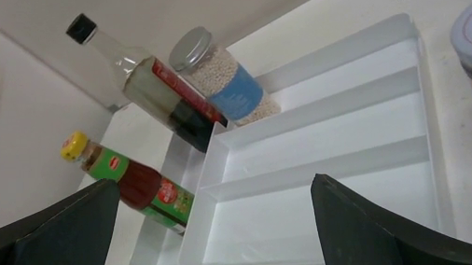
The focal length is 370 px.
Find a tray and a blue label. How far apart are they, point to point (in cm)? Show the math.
Tray: at (356, 121), depth ≈ 38.8 cm
Blue label: at (238, 100), depth ≈ 43.7 cm
Gap across the image ≈ 12.7 cm
Depth gap = 43.7 − 38.8 = 4.9 cm
Straight-line distance = √(gap across the image² + depth gap²) = √(12.7² + 4.9²) = 13.6 cm
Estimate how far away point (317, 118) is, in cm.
42.2
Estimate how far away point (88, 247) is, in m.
0.115
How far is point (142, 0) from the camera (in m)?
0.708
